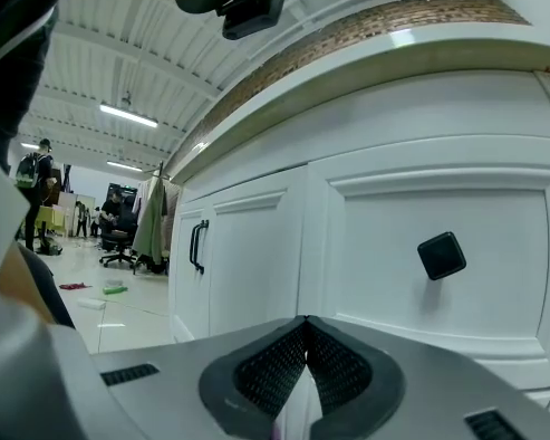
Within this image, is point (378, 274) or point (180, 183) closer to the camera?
point (378, 274)

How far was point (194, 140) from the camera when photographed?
8.448 feet

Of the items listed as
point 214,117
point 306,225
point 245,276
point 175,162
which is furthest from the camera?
point 175,162

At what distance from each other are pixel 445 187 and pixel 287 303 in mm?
206

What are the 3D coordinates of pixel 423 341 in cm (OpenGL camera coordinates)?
(12.0, -10.1, -8.6)

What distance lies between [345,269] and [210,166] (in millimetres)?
441

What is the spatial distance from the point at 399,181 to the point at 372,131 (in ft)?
0.228

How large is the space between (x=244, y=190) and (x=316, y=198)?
6.08 inches

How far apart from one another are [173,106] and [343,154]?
13.063ft

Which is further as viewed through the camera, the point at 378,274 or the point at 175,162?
the point at 175,162

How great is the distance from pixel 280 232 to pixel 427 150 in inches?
7.40

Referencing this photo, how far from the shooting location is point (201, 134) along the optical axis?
2364 mm

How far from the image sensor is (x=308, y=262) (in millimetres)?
180

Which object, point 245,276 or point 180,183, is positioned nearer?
point 245,276

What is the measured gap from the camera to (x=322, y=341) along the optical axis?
7.7 cm

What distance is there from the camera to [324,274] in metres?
0.164

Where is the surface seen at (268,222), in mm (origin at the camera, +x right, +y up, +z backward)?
(-10, -4, -248)

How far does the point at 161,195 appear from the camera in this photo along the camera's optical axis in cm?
208.9

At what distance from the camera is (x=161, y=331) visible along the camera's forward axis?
0.829 meters

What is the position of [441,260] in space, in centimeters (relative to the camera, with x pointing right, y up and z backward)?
(11.9, -2.8, -8.4)

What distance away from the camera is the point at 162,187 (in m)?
2.117

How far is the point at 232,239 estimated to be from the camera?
31.2 centimetres

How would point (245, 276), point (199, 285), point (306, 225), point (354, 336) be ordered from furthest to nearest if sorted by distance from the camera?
1. point (199, 285)
2. point (245, 276)
3. point (306, 225)
4. point (354, 336)
